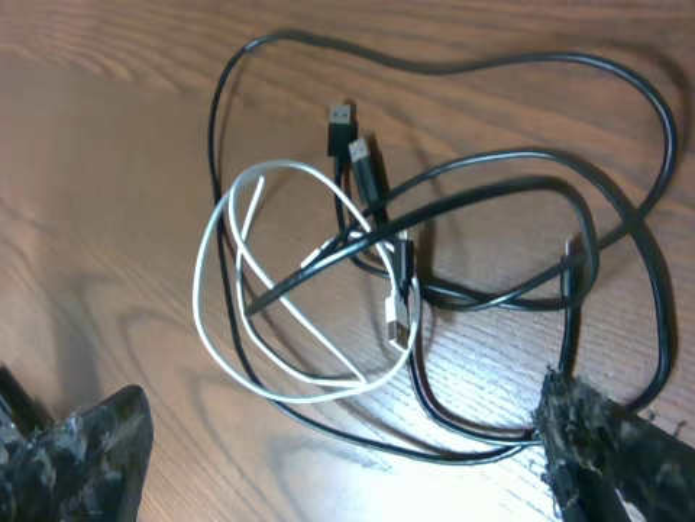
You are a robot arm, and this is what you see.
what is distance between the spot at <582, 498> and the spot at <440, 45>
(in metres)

0.248

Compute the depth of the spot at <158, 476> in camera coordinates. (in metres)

0.396

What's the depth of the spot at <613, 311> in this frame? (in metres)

0.216

